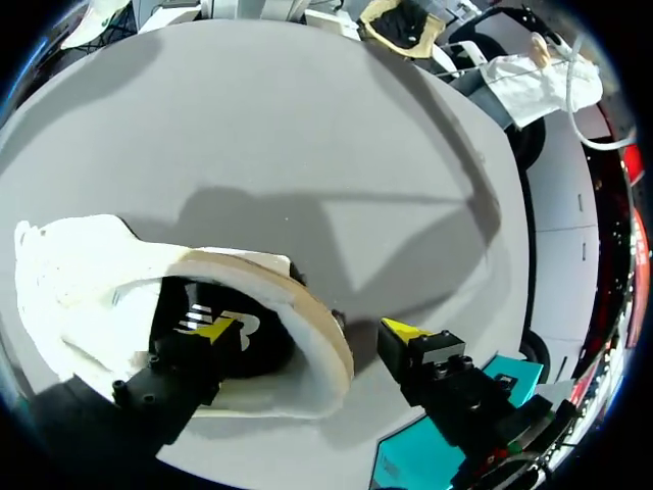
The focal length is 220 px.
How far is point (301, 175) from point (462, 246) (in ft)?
0.811

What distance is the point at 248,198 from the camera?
0.165 m

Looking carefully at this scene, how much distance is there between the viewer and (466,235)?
0.892 ft

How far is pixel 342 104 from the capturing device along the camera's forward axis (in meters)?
0.202

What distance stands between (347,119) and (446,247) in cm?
19.9

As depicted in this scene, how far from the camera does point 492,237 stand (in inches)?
12.28

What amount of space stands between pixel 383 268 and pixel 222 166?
0.575ft

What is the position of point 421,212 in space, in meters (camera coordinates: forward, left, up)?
(0.233, -0.120, 0.037)

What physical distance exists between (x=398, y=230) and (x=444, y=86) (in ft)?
1.214

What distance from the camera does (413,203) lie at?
0.752 ft

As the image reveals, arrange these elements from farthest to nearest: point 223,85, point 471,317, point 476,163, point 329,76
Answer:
1. point 476,163
2. point 471,317
3. point 329,76
4. point 223,85

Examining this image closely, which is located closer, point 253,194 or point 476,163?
point 253,194

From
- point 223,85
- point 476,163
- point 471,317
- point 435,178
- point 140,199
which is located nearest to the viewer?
point 140,199

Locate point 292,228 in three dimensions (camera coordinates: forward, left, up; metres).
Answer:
(0.177, 0.023, 0.013)

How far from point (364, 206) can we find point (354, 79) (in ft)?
0.566

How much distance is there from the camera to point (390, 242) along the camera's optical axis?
21.3cm

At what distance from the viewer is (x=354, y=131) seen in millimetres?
205

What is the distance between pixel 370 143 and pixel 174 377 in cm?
24.6

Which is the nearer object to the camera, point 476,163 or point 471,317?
point 471,317

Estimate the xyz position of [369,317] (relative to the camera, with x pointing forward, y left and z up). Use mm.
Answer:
(201, -49, -72)

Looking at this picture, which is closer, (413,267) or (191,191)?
(191,191)

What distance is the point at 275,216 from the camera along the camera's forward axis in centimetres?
17.3

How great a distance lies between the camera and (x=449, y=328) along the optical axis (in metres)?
0.250
